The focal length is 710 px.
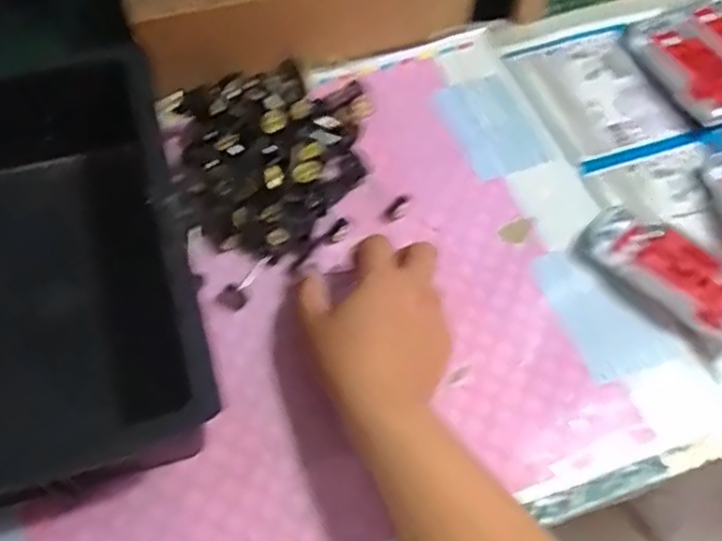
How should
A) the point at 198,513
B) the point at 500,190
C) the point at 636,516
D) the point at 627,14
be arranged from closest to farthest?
the point at 198,513 < the point at 500,190 < the point at 627,14 < the point at 636,516

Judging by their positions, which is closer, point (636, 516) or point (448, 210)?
point (448, 210)

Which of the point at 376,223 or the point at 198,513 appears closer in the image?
the point at 198,513

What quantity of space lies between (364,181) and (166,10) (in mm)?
212

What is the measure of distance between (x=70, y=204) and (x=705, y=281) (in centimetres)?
48.0

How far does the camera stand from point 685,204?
0.59 meters

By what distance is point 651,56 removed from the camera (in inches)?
25.66

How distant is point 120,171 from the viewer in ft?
1.82

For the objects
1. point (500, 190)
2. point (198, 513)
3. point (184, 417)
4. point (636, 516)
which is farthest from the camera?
point (636, 516)

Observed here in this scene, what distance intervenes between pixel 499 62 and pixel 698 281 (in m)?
0.27

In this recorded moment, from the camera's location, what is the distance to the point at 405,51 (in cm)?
66.2

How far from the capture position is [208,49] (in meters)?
0.58

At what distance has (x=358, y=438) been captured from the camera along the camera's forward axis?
431 millimetres

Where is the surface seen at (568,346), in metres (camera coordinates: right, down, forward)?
(0.150, 0.055, 0.521)

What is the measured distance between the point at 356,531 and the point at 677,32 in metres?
0.53

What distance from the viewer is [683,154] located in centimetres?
61.3

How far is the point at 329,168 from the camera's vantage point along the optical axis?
576 millimetres

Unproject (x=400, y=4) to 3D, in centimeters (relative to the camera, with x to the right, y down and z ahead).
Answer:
(3.5, -23.5, 63.0)

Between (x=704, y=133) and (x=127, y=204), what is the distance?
0.48 m

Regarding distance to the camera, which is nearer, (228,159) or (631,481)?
(631,481)

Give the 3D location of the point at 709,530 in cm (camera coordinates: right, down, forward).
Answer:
(53.0, 39.6, 110.1)

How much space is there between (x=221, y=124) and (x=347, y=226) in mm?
127

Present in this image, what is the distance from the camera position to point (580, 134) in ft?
2.06
